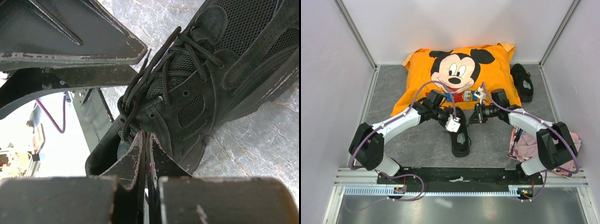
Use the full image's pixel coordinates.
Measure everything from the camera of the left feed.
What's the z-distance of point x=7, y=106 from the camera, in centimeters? about 16.4cm
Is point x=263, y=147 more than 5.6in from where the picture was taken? yes
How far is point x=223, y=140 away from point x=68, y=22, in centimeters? about 18.9cm
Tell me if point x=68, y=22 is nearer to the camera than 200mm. yes
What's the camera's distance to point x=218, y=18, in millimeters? about 150mm
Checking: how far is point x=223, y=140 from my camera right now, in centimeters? about 23.3cm
